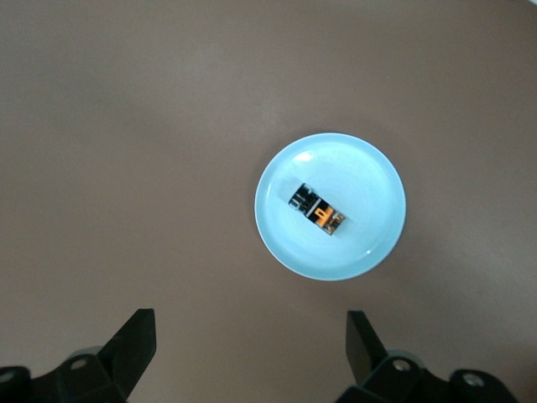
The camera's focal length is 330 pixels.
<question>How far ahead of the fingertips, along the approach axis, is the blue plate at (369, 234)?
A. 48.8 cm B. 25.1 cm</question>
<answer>B</answer>
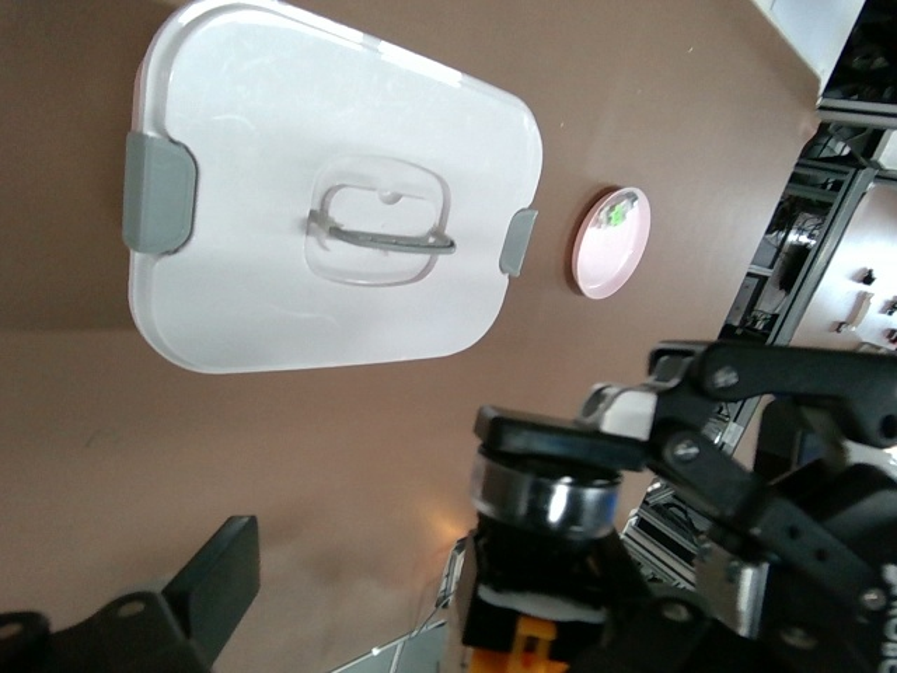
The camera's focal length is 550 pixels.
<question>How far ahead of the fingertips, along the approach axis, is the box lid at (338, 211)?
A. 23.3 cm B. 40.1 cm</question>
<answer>A</answer>
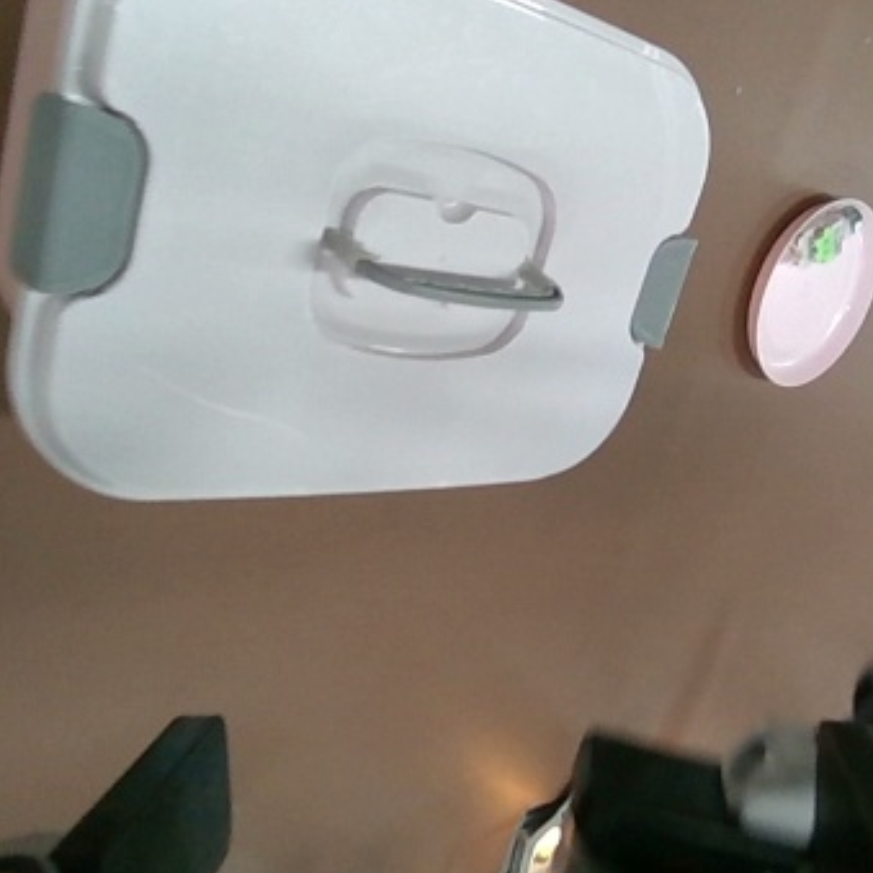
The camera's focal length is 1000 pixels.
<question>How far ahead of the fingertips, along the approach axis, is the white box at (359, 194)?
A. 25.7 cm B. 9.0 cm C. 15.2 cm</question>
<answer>A</answer>
